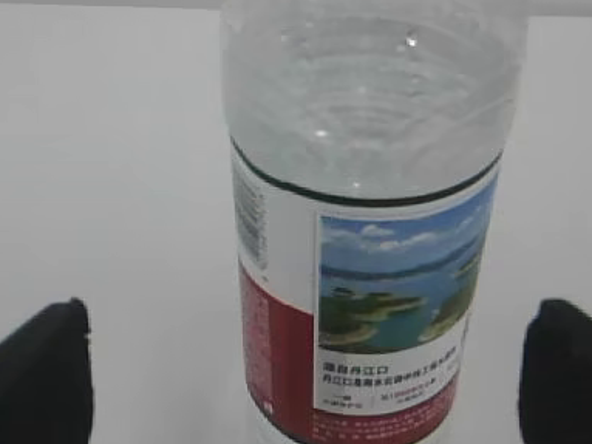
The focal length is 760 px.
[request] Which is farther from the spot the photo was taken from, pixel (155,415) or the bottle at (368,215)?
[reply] pixel (155,415)
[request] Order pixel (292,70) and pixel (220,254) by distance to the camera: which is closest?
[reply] pixel (292,70)
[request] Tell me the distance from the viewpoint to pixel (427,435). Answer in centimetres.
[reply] ~21.3 cm
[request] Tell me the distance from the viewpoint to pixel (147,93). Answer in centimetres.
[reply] ~40.0 cm
